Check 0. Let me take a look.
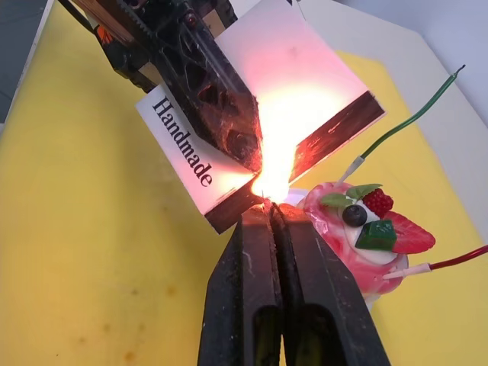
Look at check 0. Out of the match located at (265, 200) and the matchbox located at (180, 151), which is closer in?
The match.
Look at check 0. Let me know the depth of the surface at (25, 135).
~21.4 cm.
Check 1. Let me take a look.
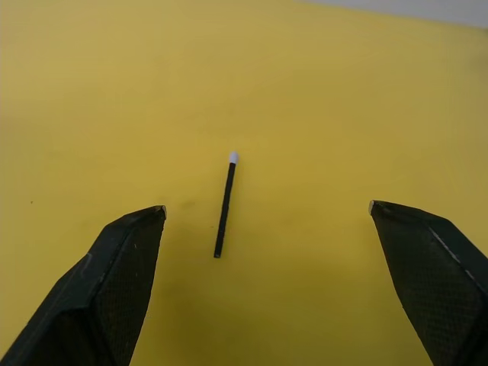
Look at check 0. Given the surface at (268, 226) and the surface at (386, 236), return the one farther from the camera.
The surface at (386, 236).
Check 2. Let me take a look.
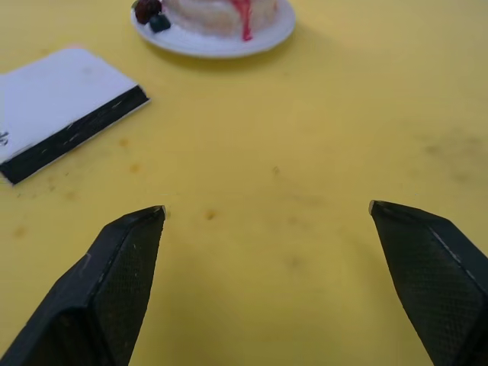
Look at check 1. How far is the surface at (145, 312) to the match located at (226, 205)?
~5.6 cm.
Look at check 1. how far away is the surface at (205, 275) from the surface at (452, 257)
~7.4 cm.
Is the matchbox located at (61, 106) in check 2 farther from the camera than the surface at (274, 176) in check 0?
Yes.
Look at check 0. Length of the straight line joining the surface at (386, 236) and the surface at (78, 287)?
~18.9 cm.
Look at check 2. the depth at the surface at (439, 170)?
~16.0 cm.
